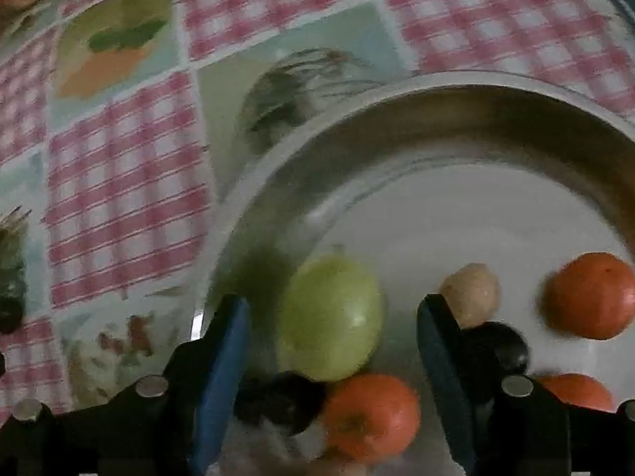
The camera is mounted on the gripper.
(1) teleop here, will the green fruit at pixel (x=330, y=318) fit between the pads at 2.1 cm open? True or false?
Solution: False.
(2) What's the distance from my viewpoint to the green fruit at pixel (x=330, y=318)? Round it.
Solution: About 15 cm.
